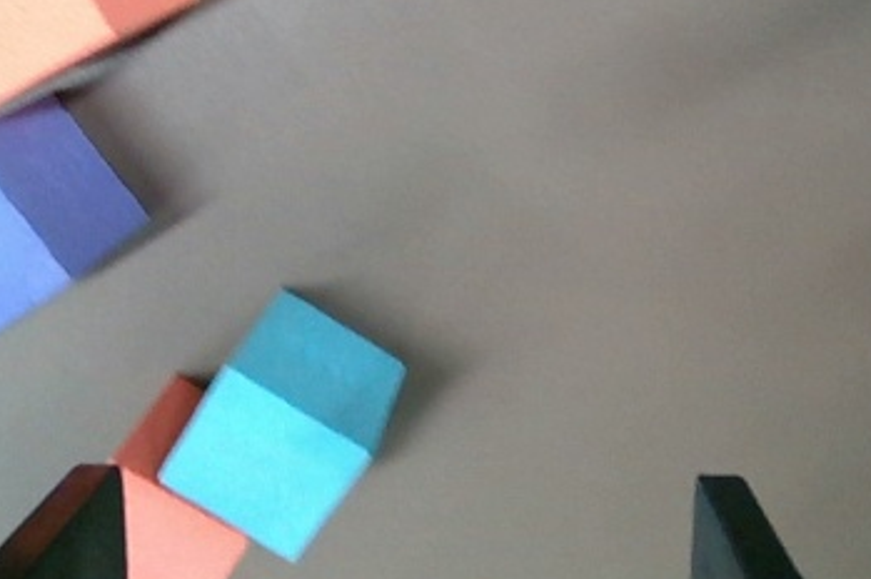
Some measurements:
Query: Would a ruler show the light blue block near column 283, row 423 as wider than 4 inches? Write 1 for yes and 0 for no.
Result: 0
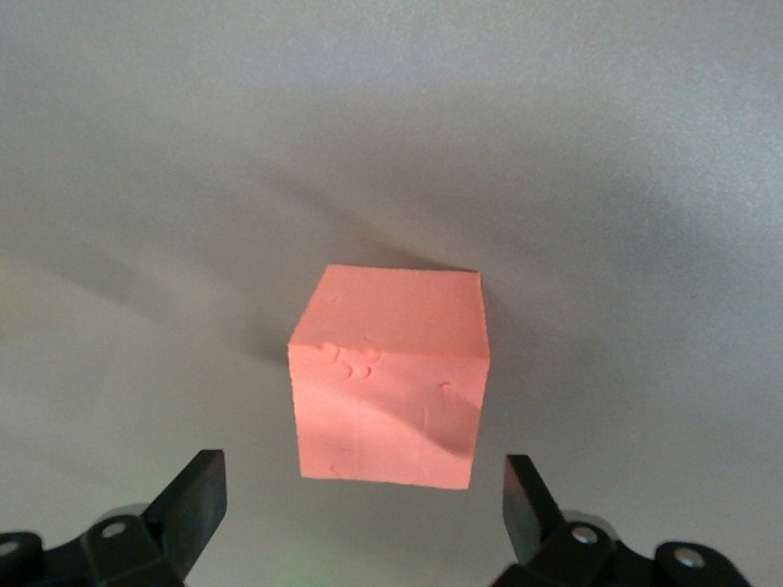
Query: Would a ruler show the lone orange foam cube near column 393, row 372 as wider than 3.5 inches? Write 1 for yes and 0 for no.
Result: 0
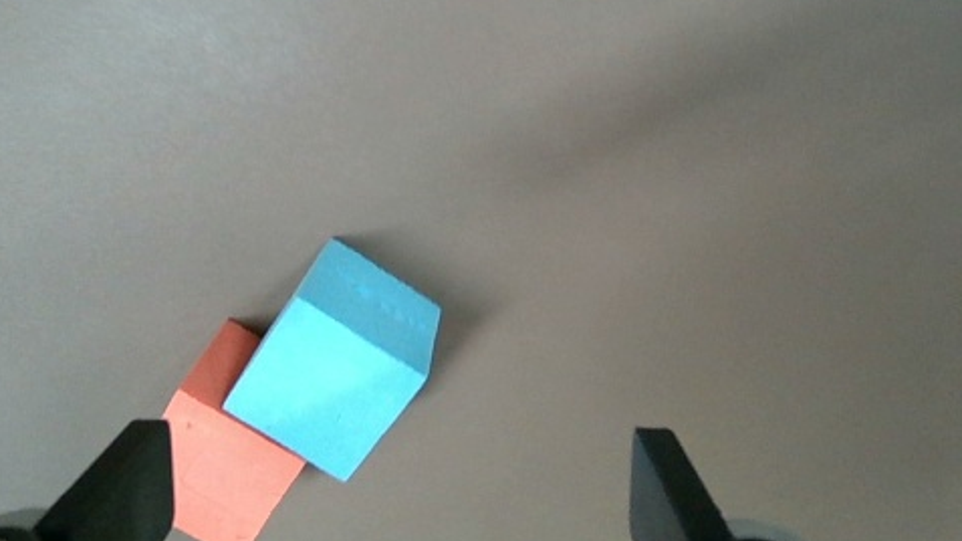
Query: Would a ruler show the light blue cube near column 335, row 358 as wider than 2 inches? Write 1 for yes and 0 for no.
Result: 1
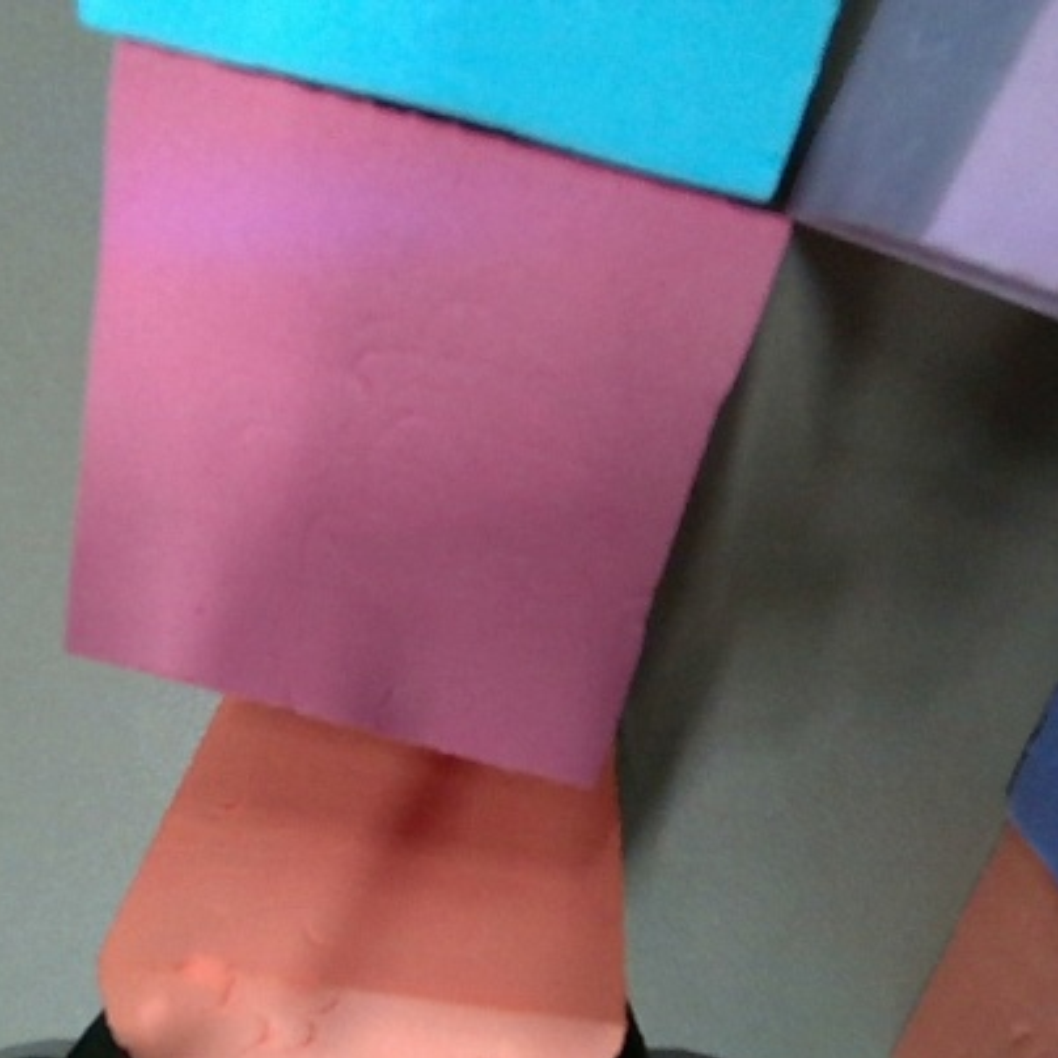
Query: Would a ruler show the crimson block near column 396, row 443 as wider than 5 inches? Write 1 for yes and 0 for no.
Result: 0
